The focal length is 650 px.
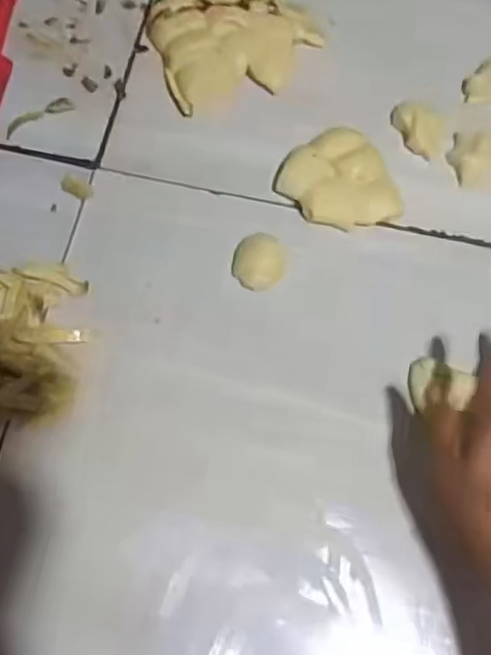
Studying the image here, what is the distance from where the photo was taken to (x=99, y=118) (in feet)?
2.100

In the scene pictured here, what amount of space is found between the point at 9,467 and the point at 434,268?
49.7 centimetres

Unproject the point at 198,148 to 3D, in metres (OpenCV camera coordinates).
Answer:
(-0.047, -0.180, 0.635)

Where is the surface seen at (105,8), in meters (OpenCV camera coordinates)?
(-0.153, -0.350, 0.685)

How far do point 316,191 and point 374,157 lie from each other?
0.227ft

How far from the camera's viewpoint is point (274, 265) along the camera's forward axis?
0.598 m

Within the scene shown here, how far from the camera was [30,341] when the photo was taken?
53.6 centimetres

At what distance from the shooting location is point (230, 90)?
0.648 metres

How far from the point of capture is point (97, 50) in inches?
26.19

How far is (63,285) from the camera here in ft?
1.883

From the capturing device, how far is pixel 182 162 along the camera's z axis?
2.064 feet

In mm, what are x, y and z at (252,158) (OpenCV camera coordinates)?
(7, -168, 631)

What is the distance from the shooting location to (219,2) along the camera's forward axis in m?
0.663

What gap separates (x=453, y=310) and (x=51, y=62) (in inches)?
20.38

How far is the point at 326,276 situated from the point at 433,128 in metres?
0.210

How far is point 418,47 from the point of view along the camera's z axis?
2.355 ft
